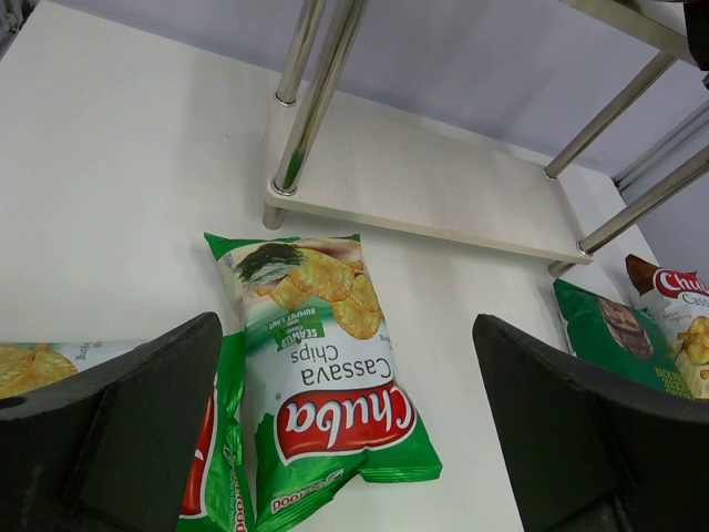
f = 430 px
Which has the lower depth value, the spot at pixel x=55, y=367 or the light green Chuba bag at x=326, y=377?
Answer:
The spot at pixel x=55, y=367.
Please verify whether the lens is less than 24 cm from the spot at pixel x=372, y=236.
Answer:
no
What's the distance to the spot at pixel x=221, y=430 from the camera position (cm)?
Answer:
About 32.0 cm.
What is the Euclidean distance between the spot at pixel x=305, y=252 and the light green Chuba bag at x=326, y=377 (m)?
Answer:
It's about 0.127 m.
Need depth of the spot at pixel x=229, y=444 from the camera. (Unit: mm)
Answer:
Estimated at 327 mm.
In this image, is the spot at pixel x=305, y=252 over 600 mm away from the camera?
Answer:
no
